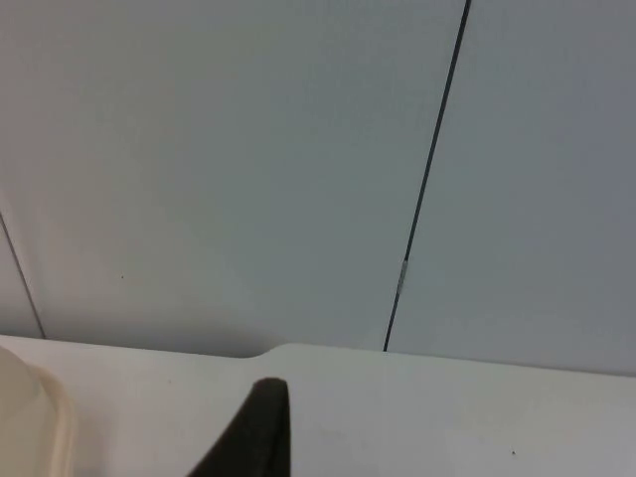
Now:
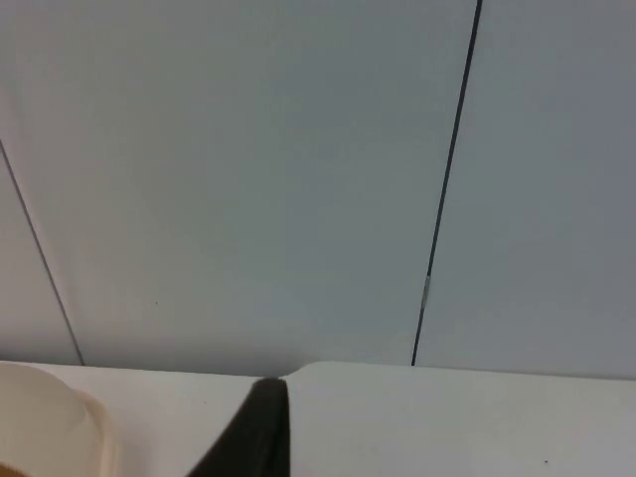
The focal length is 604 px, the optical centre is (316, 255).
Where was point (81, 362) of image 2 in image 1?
[42, 334]
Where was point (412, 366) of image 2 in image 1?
[385, 351]
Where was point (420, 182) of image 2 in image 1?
[403, 164]
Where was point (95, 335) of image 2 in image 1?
[57, 307]
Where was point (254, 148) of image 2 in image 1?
[231, 119]
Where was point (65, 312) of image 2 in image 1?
[24, 282]
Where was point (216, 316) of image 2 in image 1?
[184, 293]
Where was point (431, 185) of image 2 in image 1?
[414, 168]
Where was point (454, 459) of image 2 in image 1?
[422, 447]
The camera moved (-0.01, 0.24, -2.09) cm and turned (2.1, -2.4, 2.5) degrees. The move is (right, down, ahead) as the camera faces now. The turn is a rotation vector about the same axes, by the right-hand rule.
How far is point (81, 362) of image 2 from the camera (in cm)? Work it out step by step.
In image 1: (42, 334)
Lens distortion: small
Without the rotation = (42, 334) rotated by (-2.1, 2.4, -2.5) degrees = (75, 366)
Parallax in x = 75 - 81 = -6 px, too small to triangulate
Depth by eye: about 74.9 cm
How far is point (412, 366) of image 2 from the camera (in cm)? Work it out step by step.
In image 1: (385, 351)
Lens distortion: small
Without the rotation = (385, 351) rotated by (-2.1, 2.4, -2.5) degrees = (416, 371)
Parallax in y = 371 - 366 = 5 px, too small to triangulate
Depth by eye: about 73.3 cm
